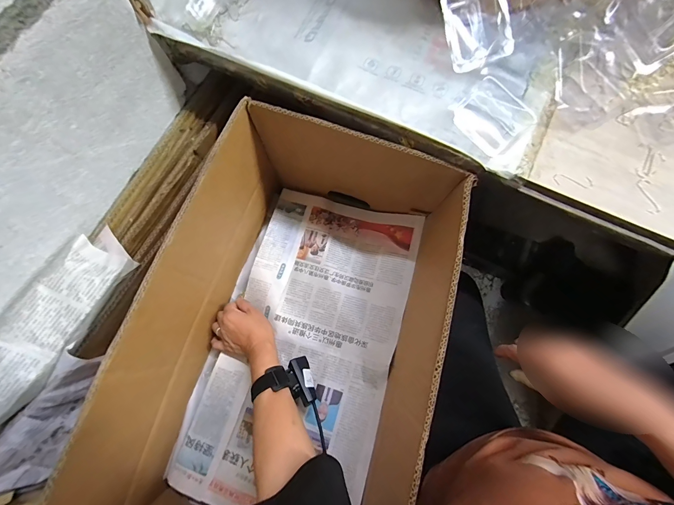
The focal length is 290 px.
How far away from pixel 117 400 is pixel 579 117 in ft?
2.101

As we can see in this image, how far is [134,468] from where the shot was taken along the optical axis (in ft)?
1.301

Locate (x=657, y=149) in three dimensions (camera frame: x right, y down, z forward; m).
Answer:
(0.382, -0.123, 0.351)

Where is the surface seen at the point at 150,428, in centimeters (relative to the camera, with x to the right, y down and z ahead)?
(-26.2, 24.7, 41.2)

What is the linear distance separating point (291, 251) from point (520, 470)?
0.440 meters

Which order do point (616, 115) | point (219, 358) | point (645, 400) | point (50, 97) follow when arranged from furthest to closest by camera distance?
point (219, 358) → point (616, 115) → point (50, 97) → point (645, 400)

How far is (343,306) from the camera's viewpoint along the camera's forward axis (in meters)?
0.546

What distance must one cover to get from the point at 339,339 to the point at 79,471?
0.363 meters

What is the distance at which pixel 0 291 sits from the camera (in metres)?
0.351

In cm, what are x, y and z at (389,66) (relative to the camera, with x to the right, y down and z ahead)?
(6.8, -23.8, 37.5)

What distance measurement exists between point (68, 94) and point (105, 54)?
0.215 feet

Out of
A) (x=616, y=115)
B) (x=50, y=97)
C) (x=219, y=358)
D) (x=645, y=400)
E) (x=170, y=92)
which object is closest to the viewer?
(x=645, y=400)

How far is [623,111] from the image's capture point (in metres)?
0.365

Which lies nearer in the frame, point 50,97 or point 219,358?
point 50,97

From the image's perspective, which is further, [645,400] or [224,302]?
[224,302]

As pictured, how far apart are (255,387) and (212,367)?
14.1 cm

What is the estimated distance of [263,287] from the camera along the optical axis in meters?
0.542

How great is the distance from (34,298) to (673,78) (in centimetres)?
83.6

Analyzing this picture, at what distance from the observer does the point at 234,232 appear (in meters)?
0.495

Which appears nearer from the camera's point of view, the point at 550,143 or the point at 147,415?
the point at 550,143

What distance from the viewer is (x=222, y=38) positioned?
0.390m

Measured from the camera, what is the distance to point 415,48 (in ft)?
1.257

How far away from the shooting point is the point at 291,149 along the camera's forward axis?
0.462m
